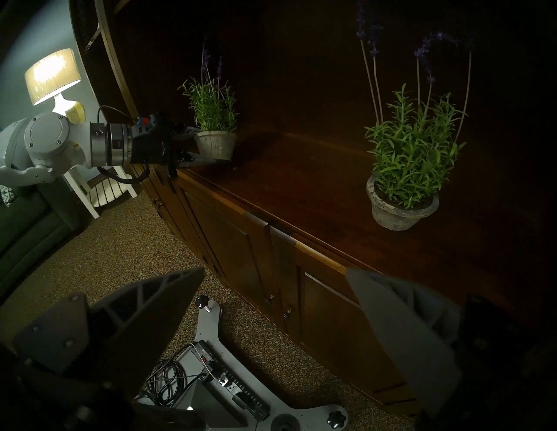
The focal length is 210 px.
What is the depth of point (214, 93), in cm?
44.2
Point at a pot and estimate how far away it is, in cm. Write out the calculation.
Position in the image: (215, 145)
Edges: (197, 147), (234, 146)
Apparent span = √((234 − 197)² + (147 − 146)²) = 37 px
Actual span ≈ 8.1 cm
Distance = focal length × actual span ÷ apparent span = 210 × 8.1 ÷ 37 = 46.0 cm
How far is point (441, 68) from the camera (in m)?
0.283
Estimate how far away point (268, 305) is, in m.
0.691
